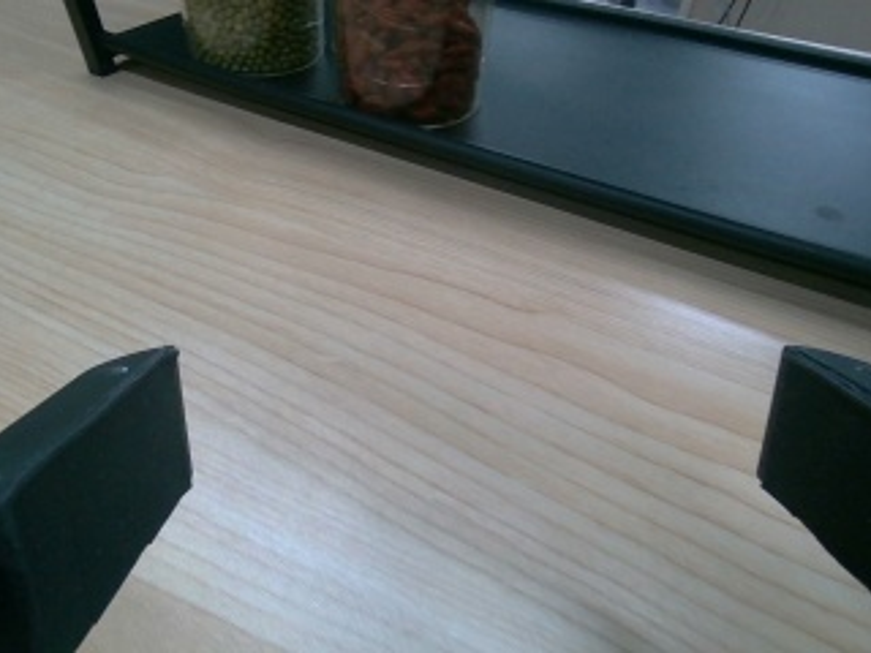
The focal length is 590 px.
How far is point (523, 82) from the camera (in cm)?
27.9
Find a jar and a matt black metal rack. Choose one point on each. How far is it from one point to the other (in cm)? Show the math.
Jar: pixel (406, 42), depth ≈ 22.7 cm
Matt black metal rack: pixel (796, 156), depth ≈ 24.0 cm
Gap across the image ≈ 16.4 cm
Depth gap = 24.0 − 22.7 = 1.3 cm
Total distance = √(gap across the image² + depth gap²) = √(16.4² + 1.3²) = 16.5 cm
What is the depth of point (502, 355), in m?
0.170
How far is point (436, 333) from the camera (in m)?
0.175
